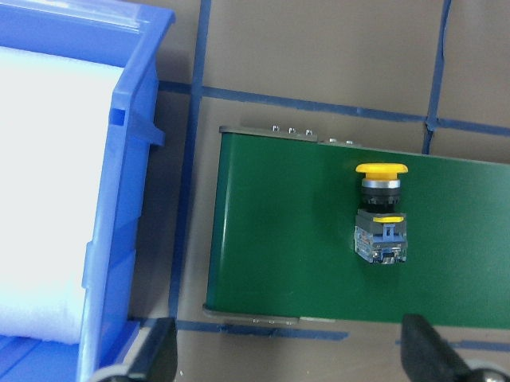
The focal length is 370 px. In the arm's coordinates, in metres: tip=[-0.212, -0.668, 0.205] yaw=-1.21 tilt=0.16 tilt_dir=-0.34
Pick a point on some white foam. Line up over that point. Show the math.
White foam: pixel (56, 99)
Where the gripper would land: (255, 263)
Gap right in the image ≈ -0.172 m
Gap up in the image ≈ 0.145 m
Image right, in the arm's axes = (cos(yaw), sin(yaw)) = (cos(-1.21), sin(-1.21)) = (0.353, -0.936)
Image up, in the arm's axes = (-sin(yaw), cos(yaw)) = (0.936, 0.353)
Move = gap right × image right + gap up × image up = -0.172 × (0.353, -0.936) + 0.145 × (0.936, 0.353) = (0.075, 0.212) m
New position = tip + move = (-0.212, -0.668) + (0.075, 0.212) = (-0.137, -0.456) m
Distance to move = √(0.075² + 0.212²) = 0.225 m
Lined up before moving (within 0.02 m)? 0.225 ≥ 0.02, so no
